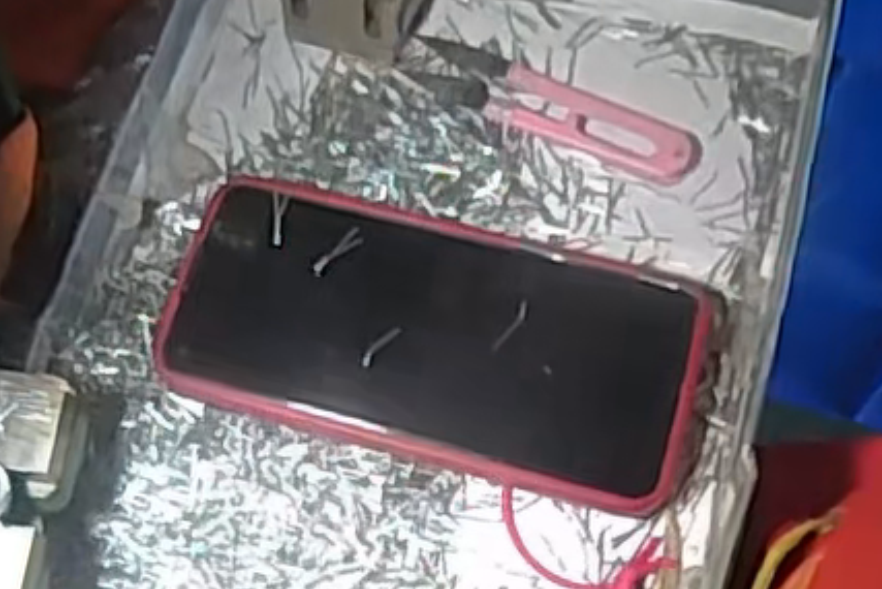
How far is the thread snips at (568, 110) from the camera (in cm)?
41.7
